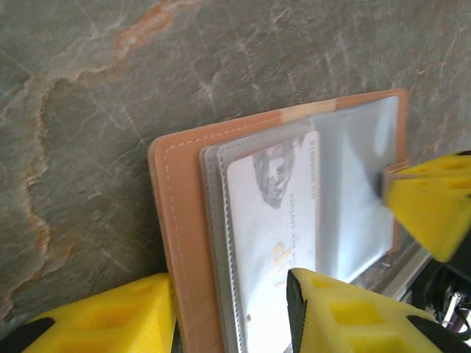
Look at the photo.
Prompt: How long is a straight line from the fingertips to the pale credit card? [centimeters] Answer in a sentence.
Response: From the end effector fingertips to the pale credit card it is 3.5 centimetres.

